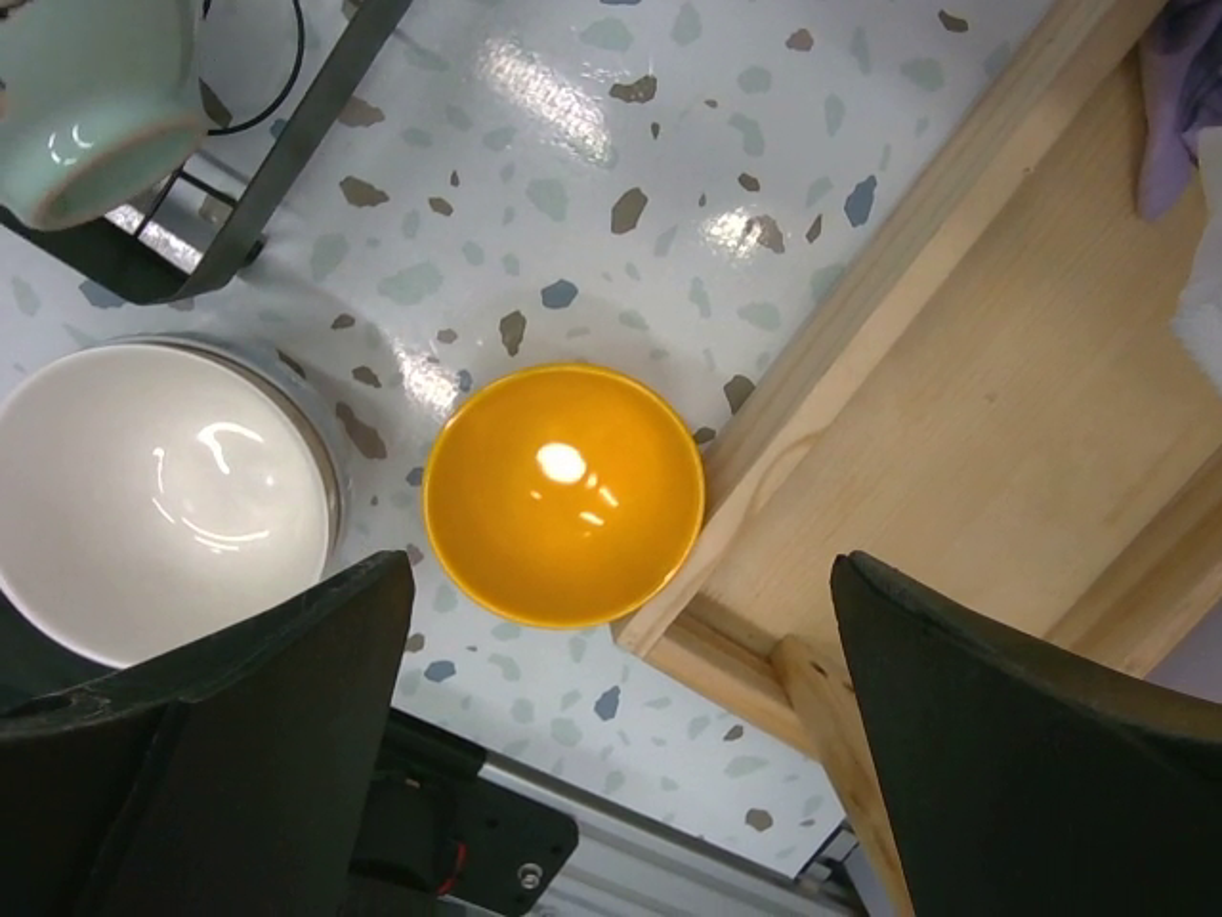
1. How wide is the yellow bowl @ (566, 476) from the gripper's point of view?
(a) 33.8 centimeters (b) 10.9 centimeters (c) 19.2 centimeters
b
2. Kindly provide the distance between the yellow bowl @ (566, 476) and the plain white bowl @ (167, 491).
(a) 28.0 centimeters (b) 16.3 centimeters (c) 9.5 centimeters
b
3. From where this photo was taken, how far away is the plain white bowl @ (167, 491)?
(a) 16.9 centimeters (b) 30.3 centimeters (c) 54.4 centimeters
b
